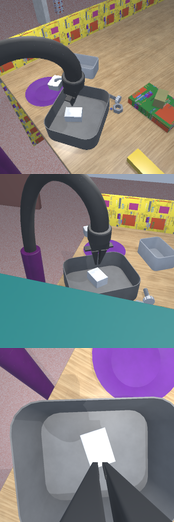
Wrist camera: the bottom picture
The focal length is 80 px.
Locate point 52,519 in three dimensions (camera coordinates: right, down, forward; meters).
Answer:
(-0.062, 0.155, 0.157)

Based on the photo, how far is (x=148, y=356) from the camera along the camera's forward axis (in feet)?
0.569

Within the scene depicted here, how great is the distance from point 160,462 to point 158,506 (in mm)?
82

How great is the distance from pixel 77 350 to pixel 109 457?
0.237 m

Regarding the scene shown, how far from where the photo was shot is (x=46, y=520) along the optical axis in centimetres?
15.3

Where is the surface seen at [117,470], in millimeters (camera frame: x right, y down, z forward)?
(73, 83, 192)

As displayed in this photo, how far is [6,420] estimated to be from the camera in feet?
3.188

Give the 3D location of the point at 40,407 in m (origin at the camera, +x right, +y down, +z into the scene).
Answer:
(-0.073, -0.044, 0.136)

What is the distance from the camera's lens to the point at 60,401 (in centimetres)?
11.8

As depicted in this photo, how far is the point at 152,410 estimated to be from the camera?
14.7cm

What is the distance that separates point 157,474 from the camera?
16.1 centimetres

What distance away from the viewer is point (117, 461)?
0.190 m

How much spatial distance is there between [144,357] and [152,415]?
134 mm

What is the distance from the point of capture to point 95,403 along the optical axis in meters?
0.130

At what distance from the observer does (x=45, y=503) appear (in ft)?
0.580

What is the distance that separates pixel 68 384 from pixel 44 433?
12.2 centimetres
